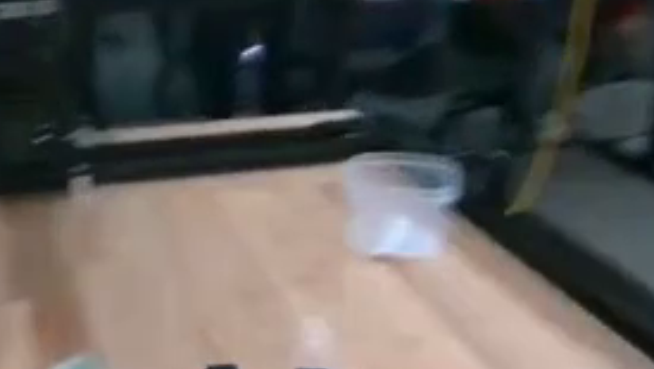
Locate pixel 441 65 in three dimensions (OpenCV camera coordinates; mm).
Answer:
(422, -447, 3115)

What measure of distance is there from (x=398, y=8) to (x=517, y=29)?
0.49m

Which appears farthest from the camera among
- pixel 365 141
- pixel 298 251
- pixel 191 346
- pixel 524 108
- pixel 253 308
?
pixel 524 108

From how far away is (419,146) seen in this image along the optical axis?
2.847ft

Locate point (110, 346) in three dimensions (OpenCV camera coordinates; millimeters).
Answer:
(-138, 103, 472)

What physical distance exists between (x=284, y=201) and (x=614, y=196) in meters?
2.99

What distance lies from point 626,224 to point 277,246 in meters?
2.82

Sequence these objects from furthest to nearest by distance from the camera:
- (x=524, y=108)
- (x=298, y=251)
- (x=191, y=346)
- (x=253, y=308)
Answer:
(x=524, y=108) → (x=298, y=251) → (x=253, y=308) → (x=191, y=346)

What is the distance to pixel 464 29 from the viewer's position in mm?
3098

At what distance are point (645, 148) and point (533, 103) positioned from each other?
76.0 cm

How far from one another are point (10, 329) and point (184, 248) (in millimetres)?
168

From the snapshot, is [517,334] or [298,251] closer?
[517,334]

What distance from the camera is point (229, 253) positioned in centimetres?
60.9

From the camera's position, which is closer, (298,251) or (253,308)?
(253,308)

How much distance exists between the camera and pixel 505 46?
321.4cm

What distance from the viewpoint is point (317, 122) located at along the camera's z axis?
3.022ft

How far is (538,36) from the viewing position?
306.8 centimetres

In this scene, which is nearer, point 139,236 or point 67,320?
point 67,320

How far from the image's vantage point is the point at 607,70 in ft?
12.06

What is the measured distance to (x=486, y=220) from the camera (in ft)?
2.19

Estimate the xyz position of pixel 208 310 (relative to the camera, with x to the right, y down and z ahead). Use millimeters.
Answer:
(-82, 87, 523)

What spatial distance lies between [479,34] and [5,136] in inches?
103.18

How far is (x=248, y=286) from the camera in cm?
55.6
